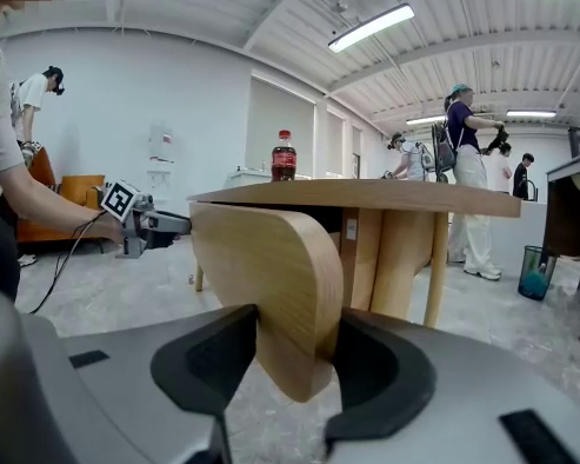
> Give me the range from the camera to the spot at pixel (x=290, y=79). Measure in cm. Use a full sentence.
The distance between the lens and the spot at pixel (x=290, y=79) is 268.8 cm.
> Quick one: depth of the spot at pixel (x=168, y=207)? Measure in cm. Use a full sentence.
From the lens, the spot at pixel (x=168, y=207) is about 168.7 cm away.
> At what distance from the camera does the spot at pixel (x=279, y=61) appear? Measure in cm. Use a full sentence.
From the viewpoint of this photo, the spot at pixel (x=279, y=61) is 228.7 cm away.
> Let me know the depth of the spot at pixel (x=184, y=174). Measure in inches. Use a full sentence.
Relative to the camera, the spot at pixel (x=184, y=174) sits at a depth of 77.6 in.
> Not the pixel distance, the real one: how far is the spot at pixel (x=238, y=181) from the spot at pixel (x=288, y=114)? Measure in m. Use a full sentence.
The spot at pixel (x=288, y=114) lies at a distance from the spot at pixel (x=238, y=181) of about 1.895 m.
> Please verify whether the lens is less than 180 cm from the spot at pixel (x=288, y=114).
no
